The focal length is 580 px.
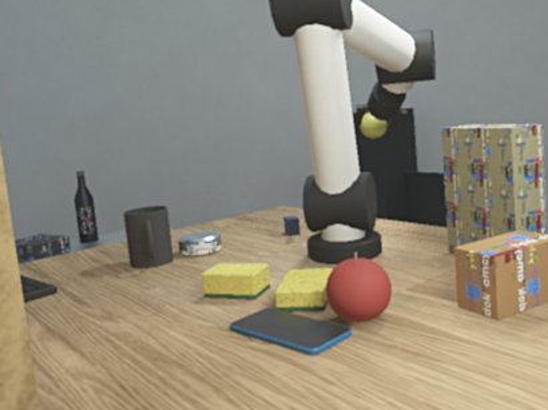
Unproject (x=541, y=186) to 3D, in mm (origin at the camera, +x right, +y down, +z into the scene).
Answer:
(401, -28, 841)

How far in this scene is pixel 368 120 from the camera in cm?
138.6

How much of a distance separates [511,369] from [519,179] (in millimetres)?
347

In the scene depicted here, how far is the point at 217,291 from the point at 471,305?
1.219ft

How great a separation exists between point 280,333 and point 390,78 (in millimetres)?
650

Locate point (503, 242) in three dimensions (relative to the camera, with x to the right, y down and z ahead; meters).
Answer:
(0.297, 0.049, 0.734)

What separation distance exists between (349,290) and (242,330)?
14.4 centimetres

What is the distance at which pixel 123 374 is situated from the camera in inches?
26.06

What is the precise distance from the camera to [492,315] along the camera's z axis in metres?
0.695

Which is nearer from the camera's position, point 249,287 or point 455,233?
point 249,287

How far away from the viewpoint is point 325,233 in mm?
1036

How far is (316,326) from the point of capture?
713mm

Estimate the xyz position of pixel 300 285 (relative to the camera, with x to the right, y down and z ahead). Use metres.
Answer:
(0.037, 0.112, 0.812)

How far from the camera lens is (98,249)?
4.373 feet

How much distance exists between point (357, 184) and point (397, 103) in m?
0.359

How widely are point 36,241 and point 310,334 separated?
189.9cm

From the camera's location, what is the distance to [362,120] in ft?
4.591

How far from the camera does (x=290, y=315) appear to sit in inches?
29.88

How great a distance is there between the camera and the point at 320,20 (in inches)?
34.80
